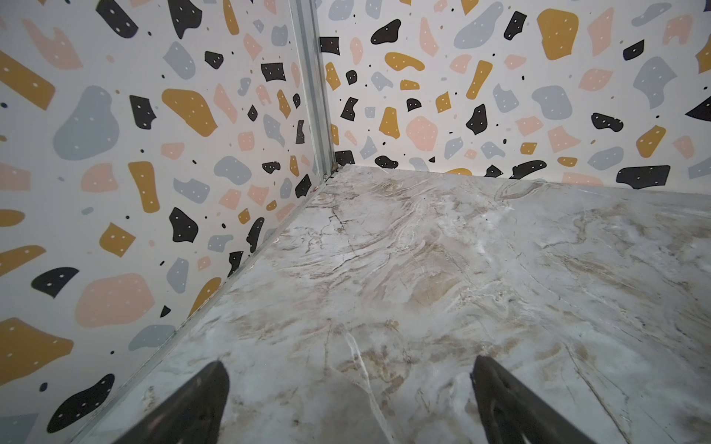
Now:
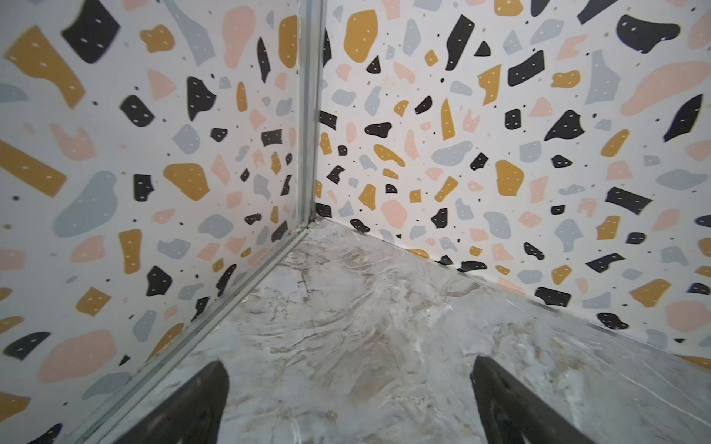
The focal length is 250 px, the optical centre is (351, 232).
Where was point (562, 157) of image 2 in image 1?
out of view
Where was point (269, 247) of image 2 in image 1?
[295, 202]
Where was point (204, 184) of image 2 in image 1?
[209, 117]
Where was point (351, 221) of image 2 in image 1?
[376, 160]
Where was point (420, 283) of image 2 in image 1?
[468, 195]
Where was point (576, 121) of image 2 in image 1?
out of view
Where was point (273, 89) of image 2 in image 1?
[263, 11]
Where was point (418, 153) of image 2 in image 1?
[437, 44]
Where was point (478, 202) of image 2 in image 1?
[522, 81]
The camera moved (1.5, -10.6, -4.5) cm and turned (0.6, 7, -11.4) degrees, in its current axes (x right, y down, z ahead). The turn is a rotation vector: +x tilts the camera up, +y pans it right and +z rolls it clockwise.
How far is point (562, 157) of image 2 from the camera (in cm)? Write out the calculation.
Same point in image 1: out of view, so can't triangulate
Estimated depth ≈ 37.4 cm
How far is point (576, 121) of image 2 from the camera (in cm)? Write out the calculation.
Same point in image 1: out of view, so can't triangulate
Estimated depth ≈ 34.8 cm
